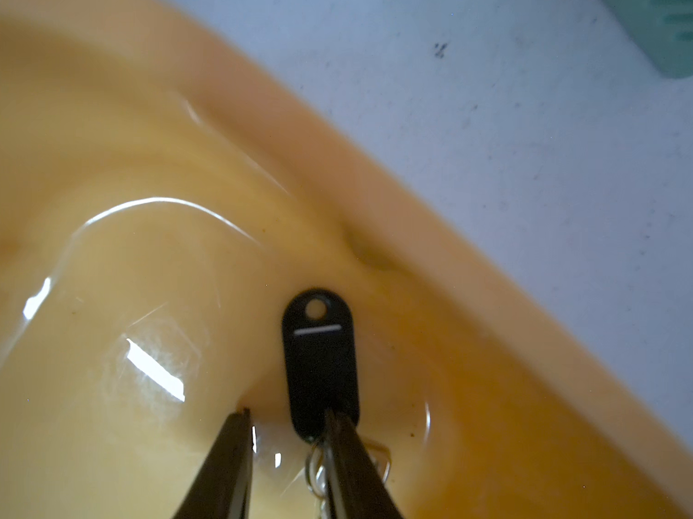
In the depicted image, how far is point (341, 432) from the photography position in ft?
0.278

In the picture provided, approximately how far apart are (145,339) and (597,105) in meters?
0.151

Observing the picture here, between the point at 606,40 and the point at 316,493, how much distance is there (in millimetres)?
159

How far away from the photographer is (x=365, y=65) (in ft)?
0.291

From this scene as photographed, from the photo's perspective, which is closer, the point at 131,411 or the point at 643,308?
the point at 131,411

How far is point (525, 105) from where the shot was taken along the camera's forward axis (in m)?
0.103

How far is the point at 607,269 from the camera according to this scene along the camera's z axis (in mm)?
120

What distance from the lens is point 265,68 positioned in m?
0.082

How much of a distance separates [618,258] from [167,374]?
0.151 meters

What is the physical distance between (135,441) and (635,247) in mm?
172

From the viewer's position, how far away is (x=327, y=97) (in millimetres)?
87

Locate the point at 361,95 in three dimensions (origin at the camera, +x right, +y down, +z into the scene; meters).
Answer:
(0.003, -0.044, 0.090)

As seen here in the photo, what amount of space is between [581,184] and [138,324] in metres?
0.143

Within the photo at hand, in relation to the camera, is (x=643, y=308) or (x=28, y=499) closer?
(x=28, y=499)

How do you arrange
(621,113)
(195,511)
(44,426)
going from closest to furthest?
(195,511) → (44,426) → (621,113)

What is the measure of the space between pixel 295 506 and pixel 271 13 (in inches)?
5.56

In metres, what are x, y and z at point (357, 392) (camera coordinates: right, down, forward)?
(0.002, 0.039, 0.100)

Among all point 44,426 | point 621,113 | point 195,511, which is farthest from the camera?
point 621,113

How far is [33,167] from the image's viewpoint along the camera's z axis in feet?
0.205

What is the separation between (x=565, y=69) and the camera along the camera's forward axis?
4.09 inches

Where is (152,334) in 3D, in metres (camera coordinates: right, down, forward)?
(-0.057, 0.021, 0.083)

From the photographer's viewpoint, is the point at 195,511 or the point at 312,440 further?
the point at 312,440

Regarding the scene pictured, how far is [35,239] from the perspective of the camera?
0.067 meters
